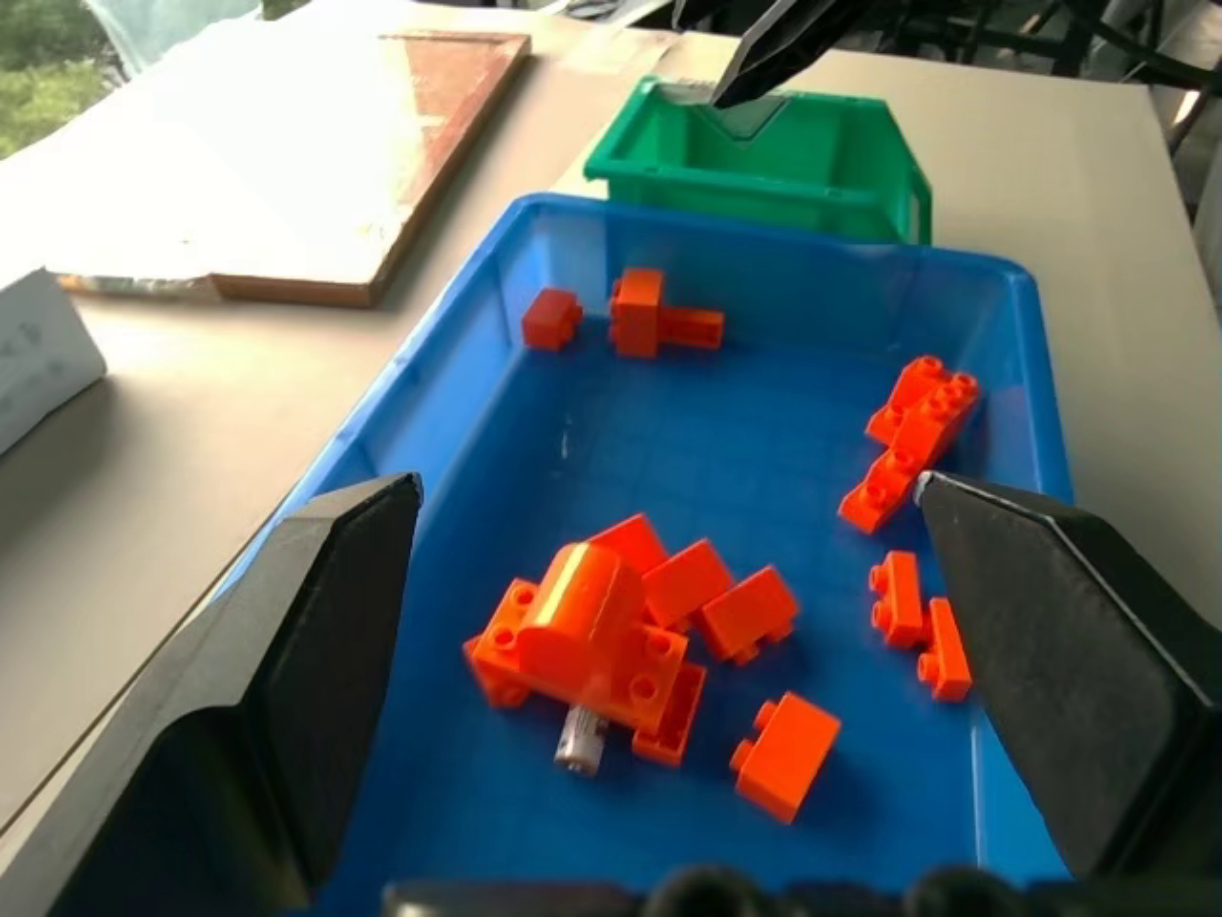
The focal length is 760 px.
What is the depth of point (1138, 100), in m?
0.597
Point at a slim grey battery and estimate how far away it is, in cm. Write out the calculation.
Pixel: (577, 736)
Edges: (573, 771), (591, 711)
Size in the image = sqrt((591 - 573)^2 + (771 - 711)^2) = 63 px
Real size: about 1.8 cm
Depth = focal length * real size / size in the image = 760 * 1.8 / 63 = 21.7 cm
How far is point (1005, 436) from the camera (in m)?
0.271
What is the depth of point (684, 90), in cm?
42.7
